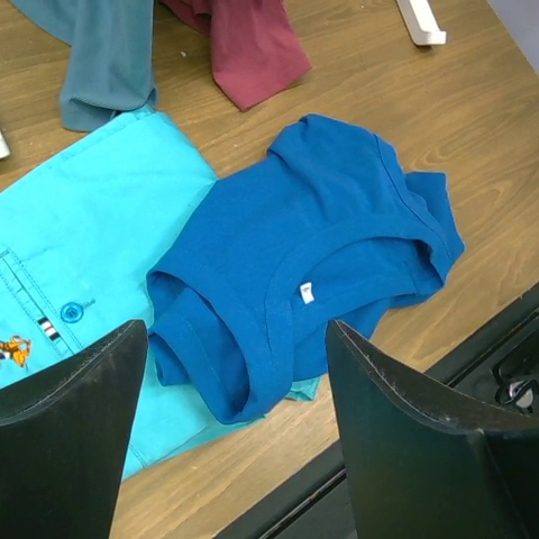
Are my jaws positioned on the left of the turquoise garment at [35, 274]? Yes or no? No.
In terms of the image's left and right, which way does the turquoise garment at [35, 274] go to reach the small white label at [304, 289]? Right.
